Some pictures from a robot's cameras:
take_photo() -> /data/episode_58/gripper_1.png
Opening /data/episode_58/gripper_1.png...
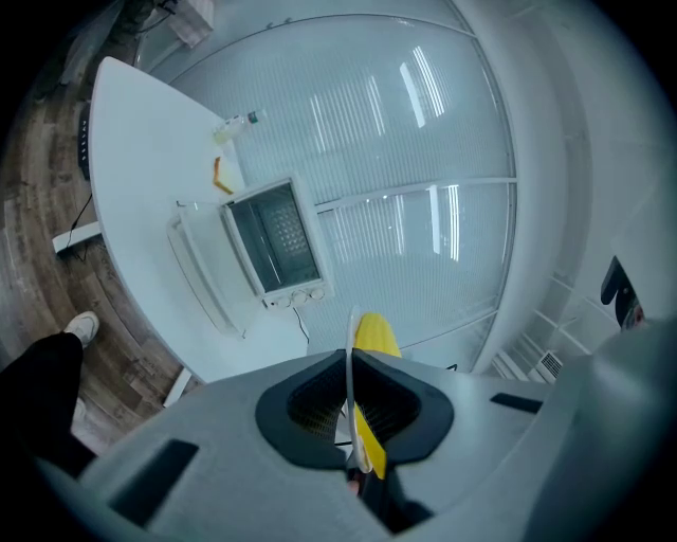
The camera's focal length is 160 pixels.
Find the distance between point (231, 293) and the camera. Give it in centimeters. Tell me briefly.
It's 39.7 centimetres away.

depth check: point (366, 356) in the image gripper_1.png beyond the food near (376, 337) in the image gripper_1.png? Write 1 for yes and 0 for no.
0

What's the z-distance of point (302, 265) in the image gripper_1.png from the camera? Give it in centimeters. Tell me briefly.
Somewhere near 74.6 centimetres.

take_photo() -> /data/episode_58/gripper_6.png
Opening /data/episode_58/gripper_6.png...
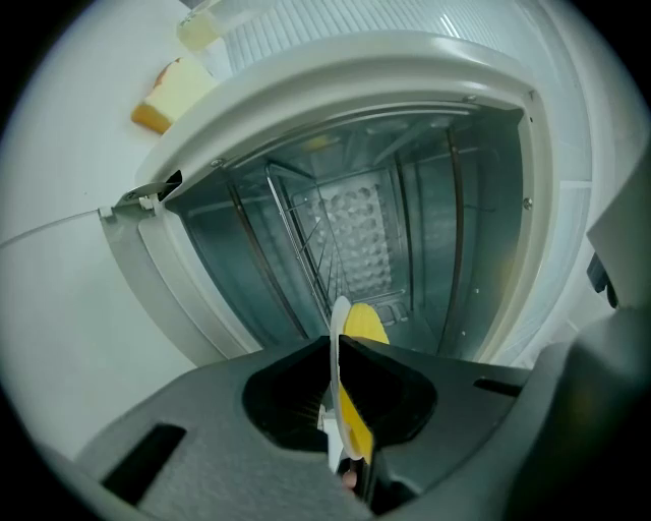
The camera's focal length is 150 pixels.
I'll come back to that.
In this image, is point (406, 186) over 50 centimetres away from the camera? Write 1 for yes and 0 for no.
0

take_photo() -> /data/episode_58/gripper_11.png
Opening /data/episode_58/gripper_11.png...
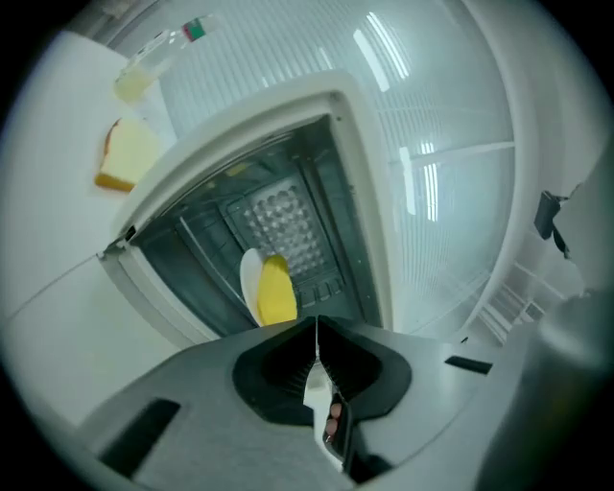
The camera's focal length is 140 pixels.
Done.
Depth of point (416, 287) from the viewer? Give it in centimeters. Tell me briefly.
That's 58.8 centimetres.

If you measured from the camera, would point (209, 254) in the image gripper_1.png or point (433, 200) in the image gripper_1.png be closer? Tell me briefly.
It's point (209, 254) in the image gripper_1.png.

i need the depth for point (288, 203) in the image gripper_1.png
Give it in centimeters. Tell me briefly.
That's 63.0 centimetres.

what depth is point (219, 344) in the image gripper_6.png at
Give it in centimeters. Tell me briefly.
About 8.4 centimetres from the camera.

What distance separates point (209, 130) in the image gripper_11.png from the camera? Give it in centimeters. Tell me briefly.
Roughly 6.4 centimetres from the viewpoint.

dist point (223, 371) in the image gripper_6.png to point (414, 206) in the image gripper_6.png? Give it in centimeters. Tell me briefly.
28.1 centimetres

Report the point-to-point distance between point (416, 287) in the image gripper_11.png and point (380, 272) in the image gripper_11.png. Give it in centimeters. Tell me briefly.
That's roughly 66.0 centimetres.

